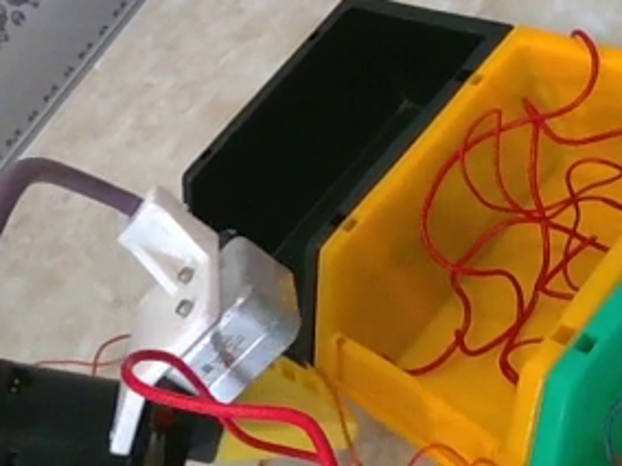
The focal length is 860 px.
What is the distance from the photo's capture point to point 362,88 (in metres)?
0.504

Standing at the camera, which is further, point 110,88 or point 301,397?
point 110,88

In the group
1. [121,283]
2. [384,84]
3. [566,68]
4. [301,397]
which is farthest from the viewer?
[121,283]

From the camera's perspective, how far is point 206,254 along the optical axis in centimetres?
27.2

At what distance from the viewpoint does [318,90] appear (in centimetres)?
48.6

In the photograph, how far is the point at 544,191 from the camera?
42.8cm

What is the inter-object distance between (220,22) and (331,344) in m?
0.406

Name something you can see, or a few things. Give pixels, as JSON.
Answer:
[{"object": "red cable", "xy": [312, 425]}]

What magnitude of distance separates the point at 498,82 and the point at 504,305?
102 mm

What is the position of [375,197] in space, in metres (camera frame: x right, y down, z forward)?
(0.028, -0.015, 0.374)

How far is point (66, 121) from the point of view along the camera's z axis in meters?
0.741

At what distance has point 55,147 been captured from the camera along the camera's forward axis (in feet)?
2.371

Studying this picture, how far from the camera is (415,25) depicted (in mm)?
442

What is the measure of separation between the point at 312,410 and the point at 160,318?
10.4 cm

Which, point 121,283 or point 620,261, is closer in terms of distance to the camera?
point 620,261

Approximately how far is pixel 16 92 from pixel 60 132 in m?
0.146

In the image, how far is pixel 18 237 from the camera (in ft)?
2.184

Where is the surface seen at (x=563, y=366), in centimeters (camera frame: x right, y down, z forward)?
(8.2, 4.4, 28.0)
